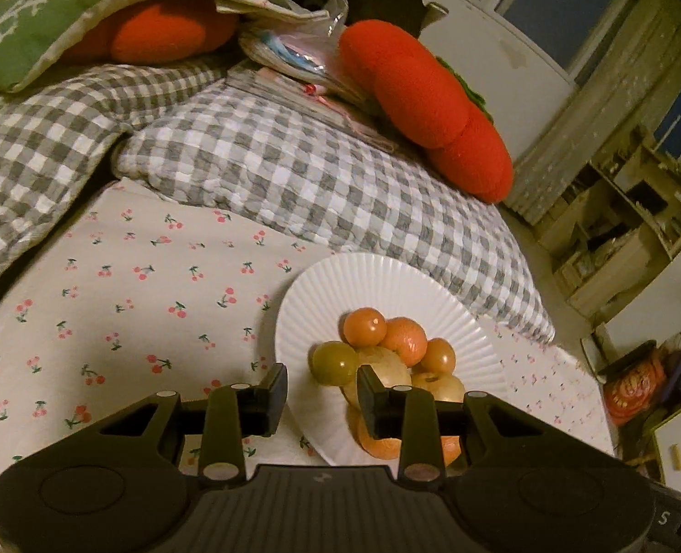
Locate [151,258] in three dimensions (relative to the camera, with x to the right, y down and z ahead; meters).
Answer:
(-0.148, -0.016, 0.240)

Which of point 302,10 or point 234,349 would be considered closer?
point 234,349

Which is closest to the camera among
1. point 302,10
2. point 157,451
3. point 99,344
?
point 157,451

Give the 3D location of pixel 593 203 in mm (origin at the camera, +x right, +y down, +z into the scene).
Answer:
(1734, -524, 1820)

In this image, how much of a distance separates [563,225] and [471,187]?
2057 millimetres

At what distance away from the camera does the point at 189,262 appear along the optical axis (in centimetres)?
25.4

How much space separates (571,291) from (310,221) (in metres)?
1.940

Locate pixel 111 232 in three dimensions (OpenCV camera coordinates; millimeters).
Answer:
(-188, -39, 235)

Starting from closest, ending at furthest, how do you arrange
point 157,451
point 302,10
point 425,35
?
point 157,451 < point 302,10 < point 425,35

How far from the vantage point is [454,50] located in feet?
5.585

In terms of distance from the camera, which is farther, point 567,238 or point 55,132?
point 567,238

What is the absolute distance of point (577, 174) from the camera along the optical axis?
1855 millimetres

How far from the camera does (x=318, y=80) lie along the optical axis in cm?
45.4

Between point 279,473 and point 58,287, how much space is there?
231 millimetres

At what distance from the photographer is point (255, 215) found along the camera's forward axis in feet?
1.046

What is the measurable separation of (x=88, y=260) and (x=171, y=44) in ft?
1.038

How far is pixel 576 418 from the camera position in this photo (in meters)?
0.377

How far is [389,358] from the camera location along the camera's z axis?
0.222 m

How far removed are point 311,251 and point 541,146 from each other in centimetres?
220.3

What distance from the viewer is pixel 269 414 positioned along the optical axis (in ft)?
0.329

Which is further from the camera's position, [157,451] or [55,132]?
[55,132]

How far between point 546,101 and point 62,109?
2509mm

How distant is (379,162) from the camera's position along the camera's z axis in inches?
15.45
